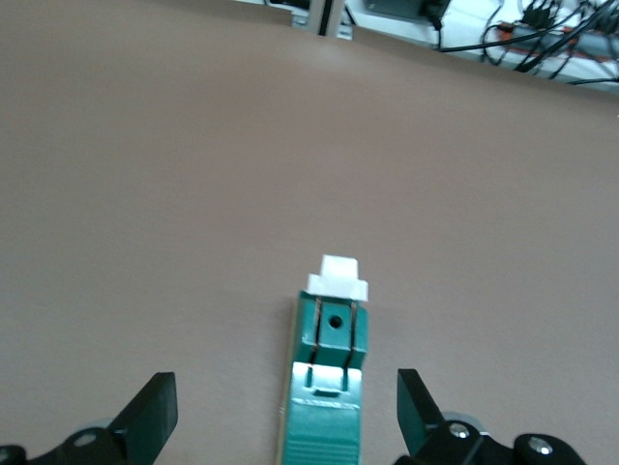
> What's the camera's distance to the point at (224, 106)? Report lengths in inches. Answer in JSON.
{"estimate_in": 14.7}
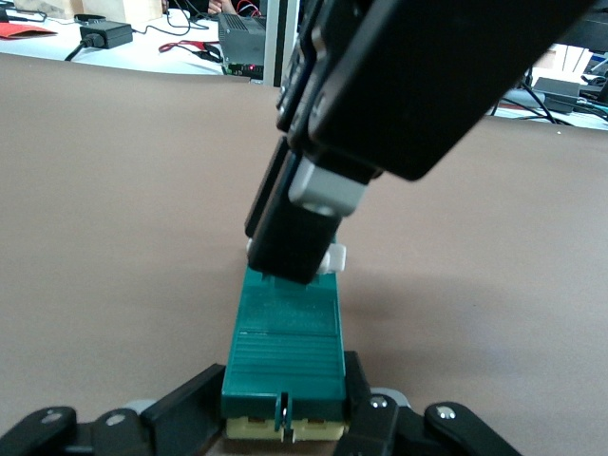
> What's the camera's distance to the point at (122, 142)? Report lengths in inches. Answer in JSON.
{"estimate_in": 13.0}
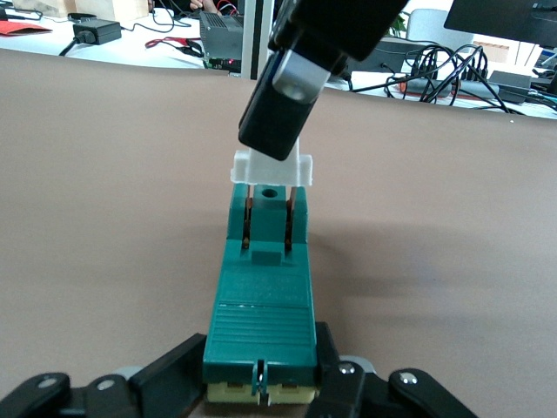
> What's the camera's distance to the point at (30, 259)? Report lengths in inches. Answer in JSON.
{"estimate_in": 7.3}
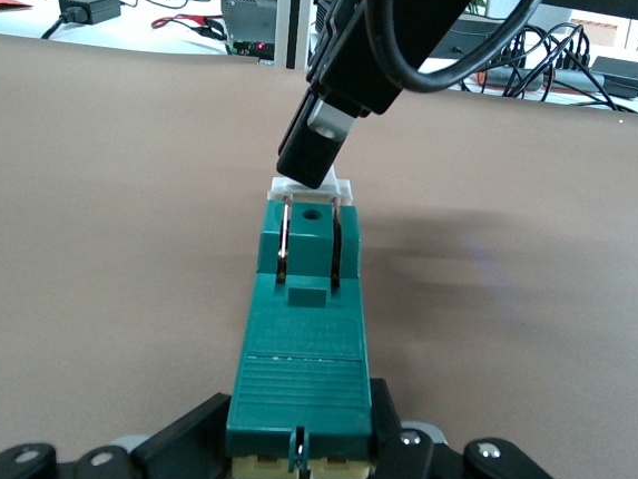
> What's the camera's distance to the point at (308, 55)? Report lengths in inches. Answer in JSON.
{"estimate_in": 19.8}
